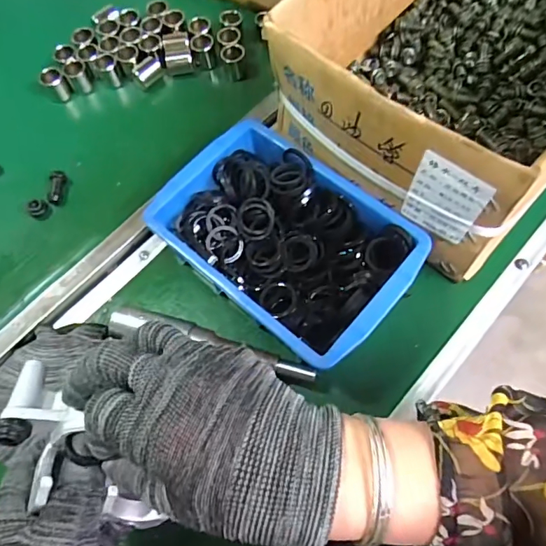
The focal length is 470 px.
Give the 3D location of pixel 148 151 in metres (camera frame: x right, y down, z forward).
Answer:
(-0.129, -0.126, 0.490)

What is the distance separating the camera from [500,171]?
0.284m

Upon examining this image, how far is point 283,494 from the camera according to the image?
0.199m

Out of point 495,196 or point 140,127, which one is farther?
point 140,127

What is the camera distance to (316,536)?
0.200 metres

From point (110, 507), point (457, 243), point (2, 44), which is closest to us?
point (110, 507)

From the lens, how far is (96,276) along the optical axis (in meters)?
0.431

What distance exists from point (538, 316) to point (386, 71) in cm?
93.3

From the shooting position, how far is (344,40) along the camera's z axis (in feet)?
1.398

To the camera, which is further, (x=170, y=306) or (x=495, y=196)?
(x=170, y=306)

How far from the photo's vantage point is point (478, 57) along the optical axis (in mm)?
461

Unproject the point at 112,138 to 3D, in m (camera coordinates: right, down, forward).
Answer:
(-0.171, -0.143, 0.503)

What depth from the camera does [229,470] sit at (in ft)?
0.643

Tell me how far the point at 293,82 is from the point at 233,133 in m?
0.085

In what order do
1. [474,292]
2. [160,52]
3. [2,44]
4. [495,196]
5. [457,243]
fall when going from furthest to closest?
[2,44]
[160,52]
[474,292]
[457,243]
[495,196]

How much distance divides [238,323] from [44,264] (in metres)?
0.191

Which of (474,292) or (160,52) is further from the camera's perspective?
(160,52)

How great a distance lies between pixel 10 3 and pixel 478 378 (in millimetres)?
1166

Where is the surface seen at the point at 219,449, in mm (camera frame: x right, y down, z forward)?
(-22, 73, 196)

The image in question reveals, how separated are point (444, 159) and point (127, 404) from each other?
0.777 feet

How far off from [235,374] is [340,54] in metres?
0.339

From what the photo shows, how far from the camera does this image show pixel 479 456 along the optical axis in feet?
0.692

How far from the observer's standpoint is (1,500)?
25.3cm
